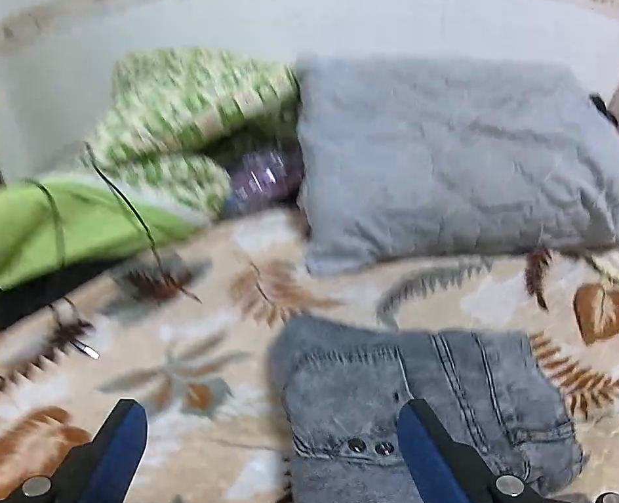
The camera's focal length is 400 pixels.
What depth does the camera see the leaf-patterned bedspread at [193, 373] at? I'd say 0.417 m.
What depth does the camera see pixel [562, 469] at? I'd say 0.245 m.
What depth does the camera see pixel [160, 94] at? I'd say 0.624 m.
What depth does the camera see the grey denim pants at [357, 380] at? I'd say 0.341 m.
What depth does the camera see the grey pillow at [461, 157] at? I'd say 0.577 m.
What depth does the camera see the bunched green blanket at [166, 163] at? I'd say 0.617 m.
